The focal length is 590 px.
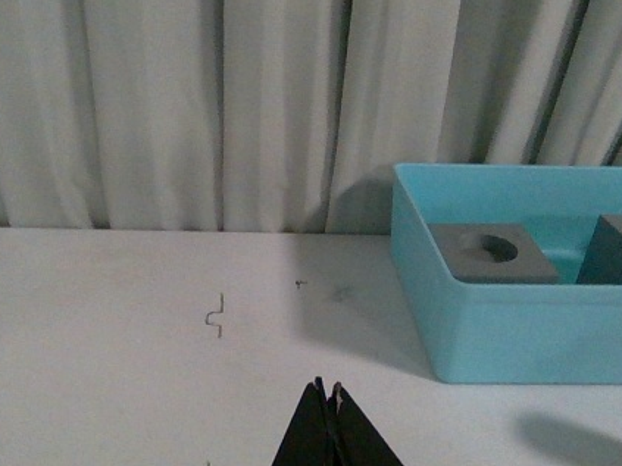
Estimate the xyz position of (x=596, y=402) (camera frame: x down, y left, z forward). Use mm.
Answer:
(136, -228, 483)

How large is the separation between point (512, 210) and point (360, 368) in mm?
280

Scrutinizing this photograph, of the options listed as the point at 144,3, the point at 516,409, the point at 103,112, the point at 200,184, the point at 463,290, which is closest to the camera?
the point at 463,290

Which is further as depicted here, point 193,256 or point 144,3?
point 193,256

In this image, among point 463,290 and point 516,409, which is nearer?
point 463,290

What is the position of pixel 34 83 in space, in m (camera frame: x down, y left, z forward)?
(-0.150, 0.276, 0.570)

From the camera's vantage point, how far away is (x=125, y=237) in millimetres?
663

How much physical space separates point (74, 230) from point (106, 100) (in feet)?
0.566

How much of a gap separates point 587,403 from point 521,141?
29.5 centimetres

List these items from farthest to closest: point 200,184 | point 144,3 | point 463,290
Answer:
1. point 200,184
2. point 144,3
3. point 463,290

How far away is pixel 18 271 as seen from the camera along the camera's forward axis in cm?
59.1

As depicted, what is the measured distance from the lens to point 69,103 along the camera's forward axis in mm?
595

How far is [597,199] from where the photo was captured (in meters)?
0.668

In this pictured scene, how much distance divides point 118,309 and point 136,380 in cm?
10.1

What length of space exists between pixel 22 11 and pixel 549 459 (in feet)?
1.924

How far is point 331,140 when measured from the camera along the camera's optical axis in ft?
2.095

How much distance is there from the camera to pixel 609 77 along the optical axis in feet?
2.035

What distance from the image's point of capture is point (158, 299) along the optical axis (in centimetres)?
56.5

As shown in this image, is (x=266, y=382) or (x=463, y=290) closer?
(x=463, y=290)

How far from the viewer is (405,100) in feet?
2.000

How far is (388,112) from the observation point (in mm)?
612

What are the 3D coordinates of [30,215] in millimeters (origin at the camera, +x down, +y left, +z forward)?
(-21, 323, 651)

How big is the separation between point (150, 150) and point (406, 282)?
0.984ft
